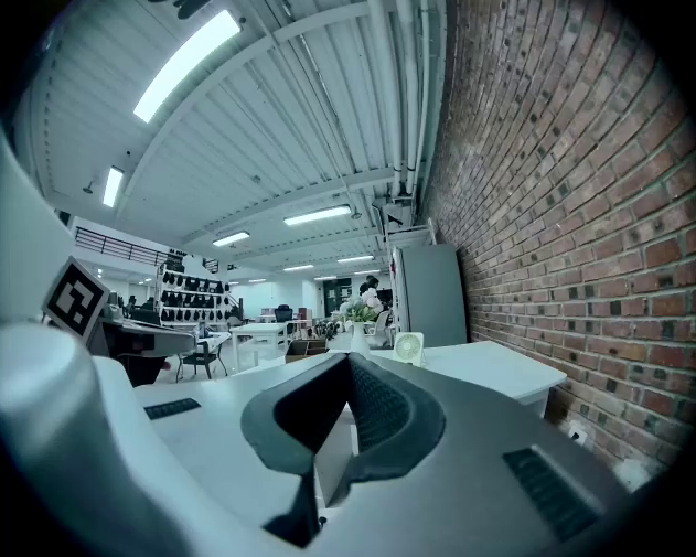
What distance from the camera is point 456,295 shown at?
49.94 inches

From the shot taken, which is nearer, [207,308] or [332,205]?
[332,205]

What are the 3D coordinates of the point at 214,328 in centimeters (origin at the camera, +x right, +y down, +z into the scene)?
(-365.8, 139.0, 381.8)

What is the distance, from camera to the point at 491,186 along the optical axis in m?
0.71

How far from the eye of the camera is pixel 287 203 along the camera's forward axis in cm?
250.3

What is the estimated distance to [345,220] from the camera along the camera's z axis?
139.44 inches

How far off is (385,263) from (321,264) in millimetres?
1646

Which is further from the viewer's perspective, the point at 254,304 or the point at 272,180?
the point at 254,304

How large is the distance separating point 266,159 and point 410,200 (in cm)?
213.3

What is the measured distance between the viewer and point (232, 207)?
2675 mm

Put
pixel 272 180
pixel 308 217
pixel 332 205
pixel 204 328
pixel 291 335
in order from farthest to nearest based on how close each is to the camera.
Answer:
pixel 291 335 → pixel 332 205 → pixel 308 217 → pixel 272 180 → pixel 204 328

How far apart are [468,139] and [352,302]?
4.257 ft

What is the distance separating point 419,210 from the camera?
8.489 ft

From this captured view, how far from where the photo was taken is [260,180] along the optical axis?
215.4 cm

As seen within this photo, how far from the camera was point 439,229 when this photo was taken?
5.929 feet

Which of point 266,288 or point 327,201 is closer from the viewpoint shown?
point 327,201

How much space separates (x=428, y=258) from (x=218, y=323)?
521.5 centimetres

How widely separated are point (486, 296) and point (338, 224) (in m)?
3.27

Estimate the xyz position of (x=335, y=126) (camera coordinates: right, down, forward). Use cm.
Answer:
(-13.6, -167.6, 145.1)

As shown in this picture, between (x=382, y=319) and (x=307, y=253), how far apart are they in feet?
9.25

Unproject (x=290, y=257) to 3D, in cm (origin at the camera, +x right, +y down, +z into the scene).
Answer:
(-156.5, -56.7, 440.9)

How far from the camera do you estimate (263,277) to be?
14.013 ft

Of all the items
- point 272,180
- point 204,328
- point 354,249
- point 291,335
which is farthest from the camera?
point 354,249
